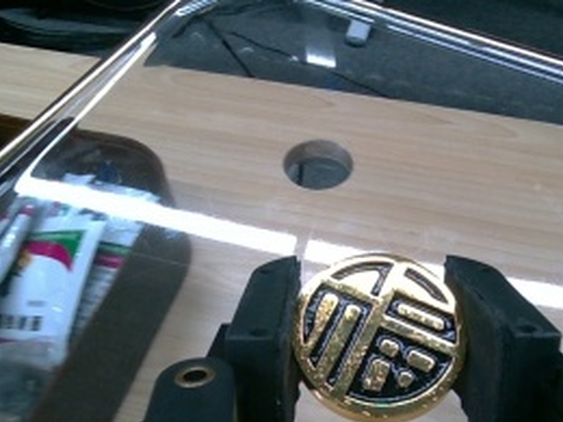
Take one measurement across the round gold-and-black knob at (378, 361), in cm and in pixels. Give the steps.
Physical span ≈ 3.1 cm
Edges: (378, 254), (378, 420)
Apparent span = 420 - 254 = 166 px
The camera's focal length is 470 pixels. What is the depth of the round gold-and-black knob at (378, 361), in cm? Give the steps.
Distance = focal length * physical span / apparent span = 470 * 3.1 / 166 = 8.8 cm
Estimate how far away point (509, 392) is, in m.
0.072
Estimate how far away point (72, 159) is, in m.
0.273
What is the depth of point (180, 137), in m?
0.352
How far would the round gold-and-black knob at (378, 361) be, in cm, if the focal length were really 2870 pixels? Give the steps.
Distance = focal length * physical span / apparent span = 2870 * 3.1 / 166 = 53.6 cm
